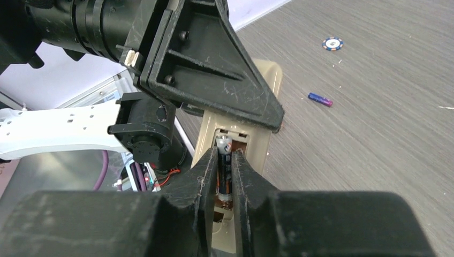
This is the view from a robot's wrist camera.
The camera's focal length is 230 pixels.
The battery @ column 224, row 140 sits 1.4 cm from the gripper's fingertips.
